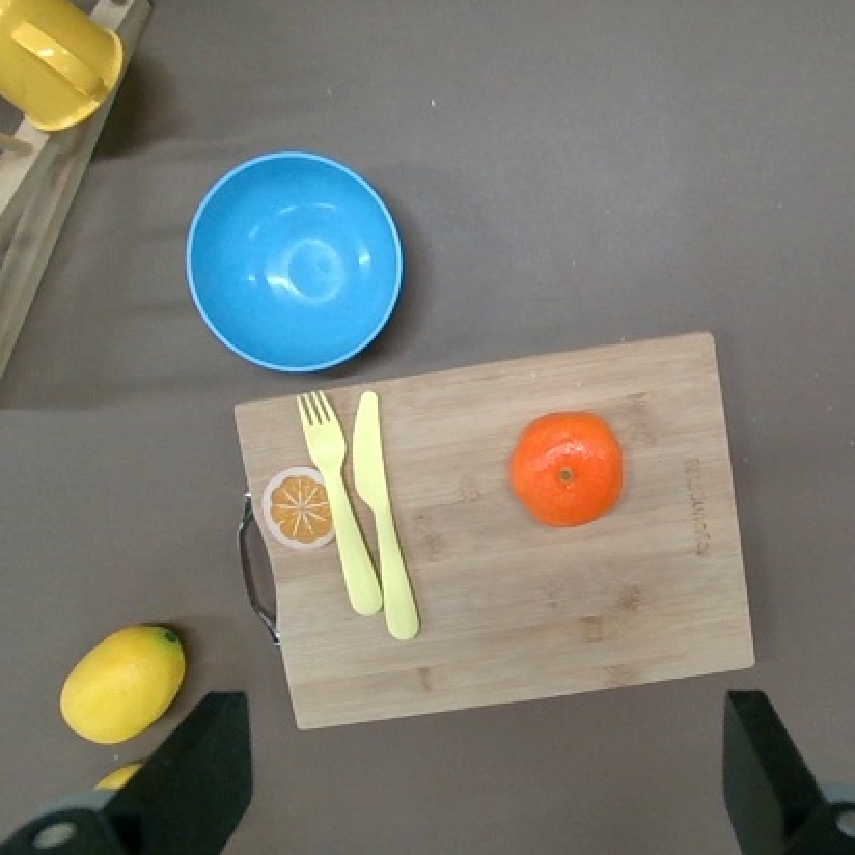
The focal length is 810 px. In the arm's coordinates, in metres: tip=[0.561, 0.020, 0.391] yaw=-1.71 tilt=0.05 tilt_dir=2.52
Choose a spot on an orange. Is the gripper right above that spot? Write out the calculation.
Orange: pixel (567, 470)
Spot straight below the gripper: (537, 431)
Error right in the picture ≈ 0.018 m
Error up in the picture ≈ -0.022 m
Picture right, in the arm's axes = (cos(yaw), sin(yaw)) = (cos(-1.71), sin(-1.71)) = (-0.139, -0.990)
Picture up, in the arm's axes = (-sin(yaw), cos(yaw)) = (0.990, -0.139)
Move = error right × picture right + error up × picture up = 0.018 × (-0.139, -0.990) + (-0.022) × (0.990, -0.139) = (-0.024, -0.015) m
Target = tip + move = (0.561, 0.020) + (-0.024, -0.015) = (0.537, 0.005) m
Length of the move = √((-0.024)² + (-0.015)²) = 0.028 m
Lined up (within 0.02 m)? 0.028 ≥ 0.02, so no
